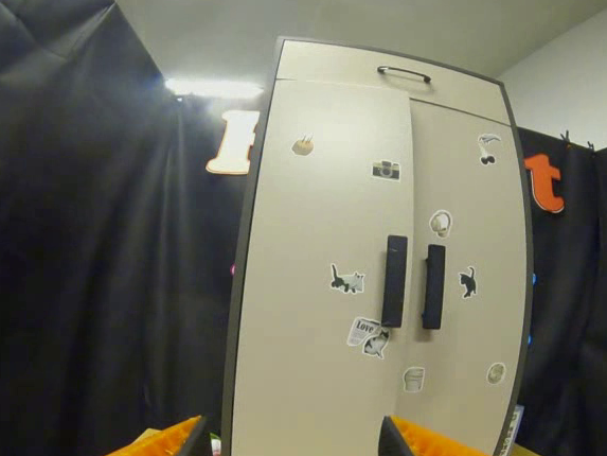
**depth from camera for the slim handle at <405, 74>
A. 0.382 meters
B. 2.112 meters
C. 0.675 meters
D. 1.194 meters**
C

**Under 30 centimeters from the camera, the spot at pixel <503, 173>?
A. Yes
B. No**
B

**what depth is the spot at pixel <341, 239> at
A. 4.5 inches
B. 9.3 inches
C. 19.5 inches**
C

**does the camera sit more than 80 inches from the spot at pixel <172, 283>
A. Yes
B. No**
B

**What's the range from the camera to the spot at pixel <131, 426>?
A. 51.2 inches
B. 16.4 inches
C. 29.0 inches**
C

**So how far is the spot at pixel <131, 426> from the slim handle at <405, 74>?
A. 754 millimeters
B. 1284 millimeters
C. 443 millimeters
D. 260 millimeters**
B

